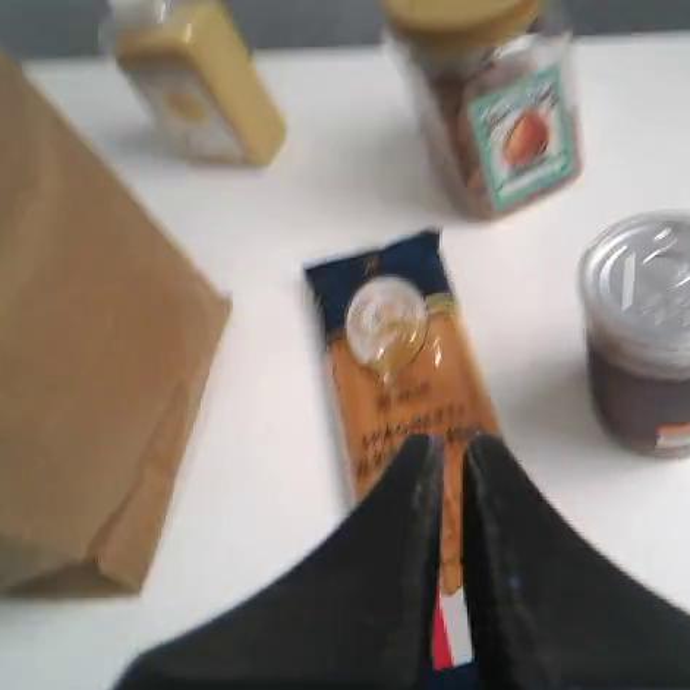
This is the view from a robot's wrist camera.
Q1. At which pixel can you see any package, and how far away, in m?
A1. (402,368), 0.42 m

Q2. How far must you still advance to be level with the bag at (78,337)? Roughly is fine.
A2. 0.23 m

